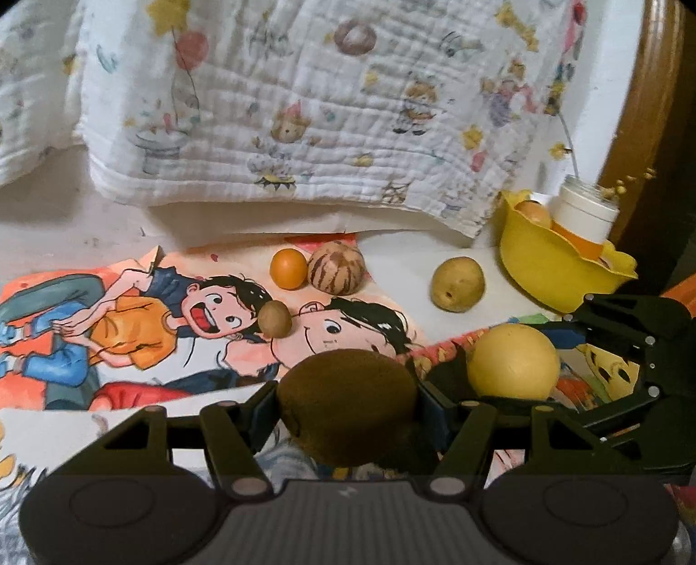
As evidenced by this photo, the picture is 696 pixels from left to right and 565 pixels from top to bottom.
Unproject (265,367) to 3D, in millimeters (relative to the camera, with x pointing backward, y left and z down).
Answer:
(-222, 57, 58)

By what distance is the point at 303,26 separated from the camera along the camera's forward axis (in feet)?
0.63

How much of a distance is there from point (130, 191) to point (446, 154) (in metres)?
0.29

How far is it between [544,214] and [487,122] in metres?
0.14

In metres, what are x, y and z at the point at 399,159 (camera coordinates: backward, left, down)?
(-0.304, -0.048, -0.118)

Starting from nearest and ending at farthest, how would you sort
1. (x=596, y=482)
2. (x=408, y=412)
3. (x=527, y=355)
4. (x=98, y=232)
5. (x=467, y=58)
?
(x=596, y=482), (x=408, y=412), (x=527, y=355), (x=98, y=232), (x=467, y=58)

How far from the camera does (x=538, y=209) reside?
14.43 inches

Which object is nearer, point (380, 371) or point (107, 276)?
point (380, 371)

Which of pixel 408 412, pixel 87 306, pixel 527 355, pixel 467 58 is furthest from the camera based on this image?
pixel 467 58

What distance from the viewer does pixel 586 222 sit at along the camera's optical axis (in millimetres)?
321

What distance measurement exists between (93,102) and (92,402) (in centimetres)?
18.4

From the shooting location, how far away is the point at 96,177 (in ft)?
0.53

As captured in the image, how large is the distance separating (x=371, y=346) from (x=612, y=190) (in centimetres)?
33.4

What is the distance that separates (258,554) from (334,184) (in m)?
0.28

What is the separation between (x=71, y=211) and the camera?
20.9 centimetres

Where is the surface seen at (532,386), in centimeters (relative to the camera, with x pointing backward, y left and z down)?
(-16.2, -10.4, 5.7)

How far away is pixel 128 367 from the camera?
18.8cm

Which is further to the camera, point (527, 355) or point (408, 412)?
point (527, 355)

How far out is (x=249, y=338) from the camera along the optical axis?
24.2cm

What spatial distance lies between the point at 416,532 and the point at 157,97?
219 mm

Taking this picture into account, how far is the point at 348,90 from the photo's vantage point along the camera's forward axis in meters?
0.24

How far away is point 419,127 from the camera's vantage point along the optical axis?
0.29 m

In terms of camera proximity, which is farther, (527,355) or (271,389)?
(527,355)
